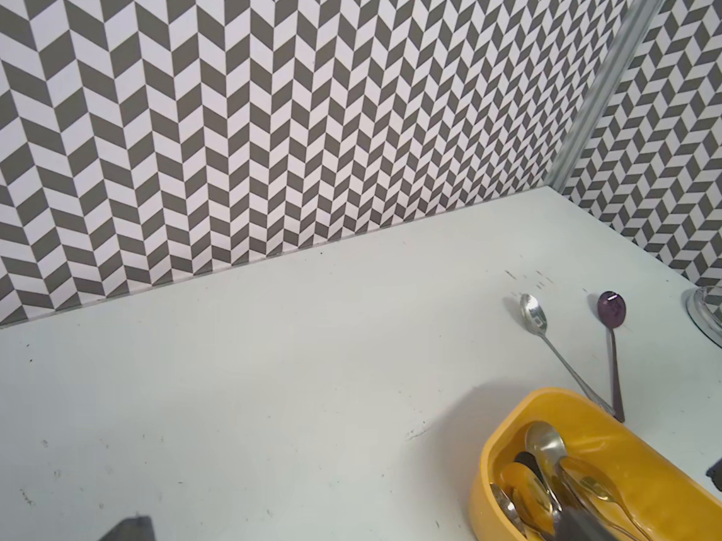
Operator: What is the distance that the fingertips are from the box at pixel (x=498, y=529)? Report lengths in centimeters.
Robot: From the fingertips, the distance to the box at pixel (x=498, y=529) comes to 29.4 centimeters.
